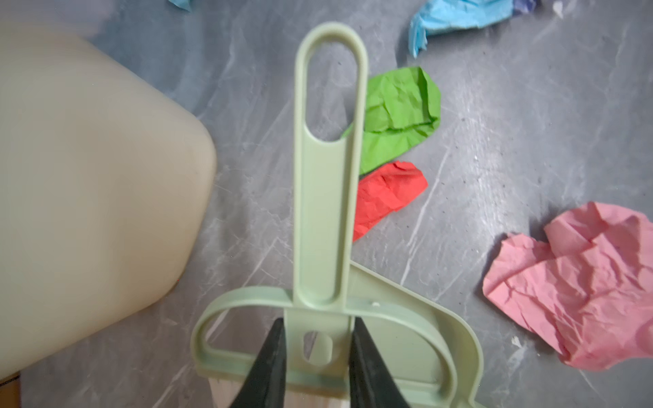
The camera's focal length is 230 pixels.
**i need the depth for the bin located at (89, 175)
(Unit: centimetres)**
Roughly 11.5 cm from the viewpoint.

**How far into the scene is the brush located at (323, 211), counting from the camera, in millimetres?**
I'd estimate 72 mm.

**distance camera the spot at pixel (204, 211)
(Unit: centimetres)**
The spot at pixel (204, 211) sits about 22.6 cm away.

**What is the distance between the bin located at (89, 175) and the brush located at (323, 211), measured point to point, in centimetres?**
Looks like 12.6 cm.

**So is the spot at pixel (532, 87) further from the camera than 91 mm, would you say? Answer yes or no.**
yes

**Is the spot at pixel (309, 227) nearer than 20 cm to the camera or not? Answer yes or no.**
yes

